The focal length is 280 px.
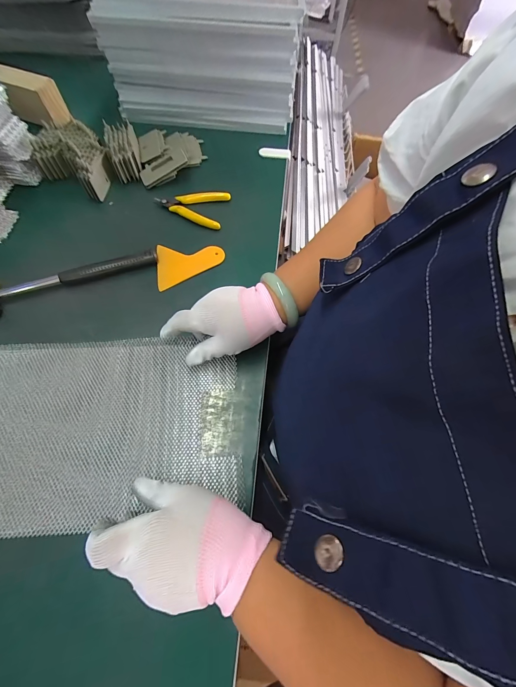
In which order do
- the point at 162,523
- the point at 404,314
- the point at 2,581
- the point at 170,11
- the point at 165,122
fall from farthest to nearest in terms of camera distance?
the point at 165,122, the point at 170,11, the point at 2,581, the point at 162,523, the point at 404,314

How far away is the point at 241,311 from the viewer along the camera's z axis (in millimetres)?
317

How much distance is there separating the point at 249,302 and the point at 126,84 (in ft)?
1.787

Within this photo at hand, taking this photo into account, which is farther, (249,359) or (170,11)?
(170,11)

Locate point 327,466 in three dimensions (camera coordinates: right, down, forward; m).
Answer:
(0.050, 0.087, 0.201)

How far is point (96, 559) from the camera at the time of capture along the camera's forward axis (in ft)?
0.691

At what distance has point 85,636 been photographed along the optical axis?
252 mm

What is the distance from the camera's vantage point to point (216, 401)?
33.9 centimetres

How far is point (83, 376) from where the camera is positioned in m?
0.348

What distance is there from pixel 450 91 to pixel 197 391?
0.337 meters

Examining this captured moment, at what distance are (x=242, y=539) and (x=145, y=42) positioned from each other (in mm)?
726

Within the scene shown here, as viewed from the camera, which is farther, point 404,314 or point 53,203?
point 53,203

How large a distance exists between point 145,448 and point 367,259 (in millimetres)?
298

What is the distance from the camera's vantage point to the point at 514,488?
111mm

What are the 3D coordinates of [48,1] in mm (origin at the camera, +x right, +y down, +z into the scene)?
(-501, -819, 675)

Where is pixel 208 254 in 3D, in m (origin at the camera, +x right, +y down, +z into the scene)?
(-0.076, -0.137, 0.433)

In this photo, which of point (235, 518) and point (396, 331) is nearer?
point (396, 331)

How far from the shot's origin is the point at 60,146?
1.515ft

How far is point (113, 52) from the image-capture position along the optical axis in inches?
19.71

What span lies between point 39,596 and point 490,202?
0.465 meters

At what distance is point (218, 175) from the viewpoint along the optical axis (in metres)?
0.538

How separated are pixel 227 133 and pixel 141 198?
0.241 meters

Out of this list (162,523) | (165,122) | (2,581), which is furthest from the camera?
(165,122)
